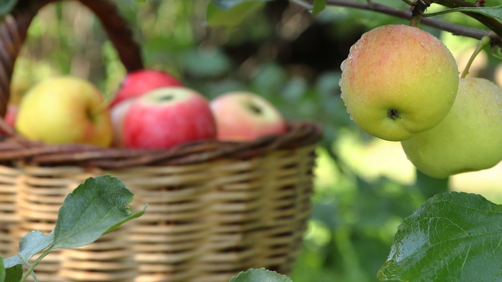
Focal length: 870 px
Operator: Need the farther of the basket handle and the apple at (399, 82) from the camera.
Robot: The basket handle
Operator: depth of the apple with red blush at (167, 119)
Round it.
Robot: 0.76 meters
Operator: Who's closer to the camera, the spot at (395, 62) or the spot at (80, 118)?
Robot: The spot at (395, 62)
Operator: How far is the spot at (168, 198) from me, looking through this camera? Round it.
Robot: 0.66 meters
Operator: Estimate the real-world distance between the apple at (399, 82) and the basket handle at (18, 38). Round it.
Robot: 0.38 meters
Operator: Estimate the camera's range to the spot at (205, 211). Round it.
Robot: 0.68 meters
